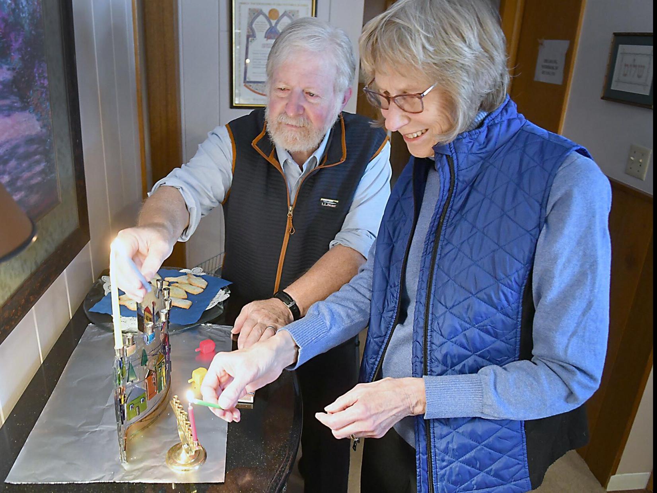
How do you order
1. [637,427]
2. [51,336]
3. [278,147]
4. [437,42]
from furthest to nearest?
1. [637,427]
2. [278,147]
3. [51,336]
4. [437,42]

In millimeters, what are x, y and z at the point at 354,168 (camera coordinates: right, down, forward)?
(80, -242, 1660)

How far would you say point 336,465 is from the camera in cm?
162

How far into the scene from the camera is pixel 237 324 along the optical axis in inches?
51.6

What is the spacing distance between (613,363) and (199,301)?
1722 millimetres

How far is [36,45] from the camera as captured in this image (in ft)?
3.68

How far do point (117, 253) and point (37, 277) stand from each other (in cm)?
26

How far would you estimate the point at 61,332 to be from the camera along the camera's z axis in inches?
52.7

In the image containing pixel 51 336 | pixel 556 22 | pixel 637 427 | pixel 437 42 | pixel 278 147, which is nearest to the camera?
pixel 437 42

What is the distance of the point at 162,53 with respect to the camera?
2.36 metres

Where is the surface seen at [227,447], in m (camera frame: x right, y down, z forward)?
(-0.19, 0.38, 1.01)

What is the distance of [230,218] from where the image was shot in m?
1.71

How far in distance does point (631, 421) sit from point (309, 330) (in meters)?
1.64

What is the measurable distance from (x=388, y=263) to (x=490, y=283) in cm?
26

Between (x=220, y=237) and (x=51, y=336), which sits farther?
(x=220, y=237)

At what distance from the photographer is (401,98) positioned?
1008 mm

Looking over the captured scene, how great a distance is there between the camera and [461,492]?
1.01 m

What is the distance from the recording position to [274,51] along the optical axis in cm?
158

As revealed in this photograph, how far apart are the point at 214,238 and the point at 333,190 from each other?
1393 millimetres

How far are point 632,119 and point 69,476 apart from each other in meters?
2.15

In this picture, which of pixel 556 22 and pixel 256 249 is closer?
pixel 256 249

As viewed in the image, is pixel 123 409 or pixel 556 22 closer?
pixel 123 409

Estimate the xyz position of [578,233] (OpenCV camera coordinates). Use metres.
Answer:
(0.40, -0.02, 0.85)
